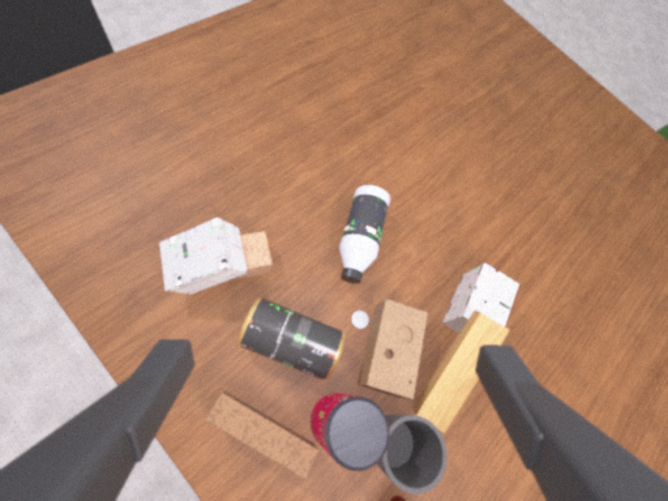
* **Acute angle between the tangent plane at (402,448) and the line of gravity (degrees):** 90
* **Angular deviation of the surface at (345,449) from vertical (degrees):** 90
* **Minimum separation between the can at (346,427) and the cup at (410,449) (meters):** 0.009
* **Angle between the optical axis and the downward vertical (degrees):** 24
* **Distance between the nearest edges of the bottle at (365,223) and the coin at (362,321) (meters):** 0.040
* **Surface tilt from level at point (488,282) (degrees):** 0
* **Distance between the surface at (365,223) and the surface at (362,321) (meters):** 0.142
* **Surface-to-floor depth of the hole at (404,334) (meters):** 0.005
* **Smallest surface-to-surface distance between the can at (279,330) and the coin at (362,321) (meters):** 0.035
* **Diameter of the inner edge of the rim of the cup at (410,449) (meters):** 0.067
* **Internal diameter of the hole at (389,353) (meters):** 0.013
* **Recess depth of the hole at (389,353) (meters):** 0.012
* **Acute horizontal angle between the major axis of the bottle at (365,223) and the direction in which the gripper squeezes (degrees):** 76
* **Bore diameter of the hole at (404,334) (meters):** 0.024
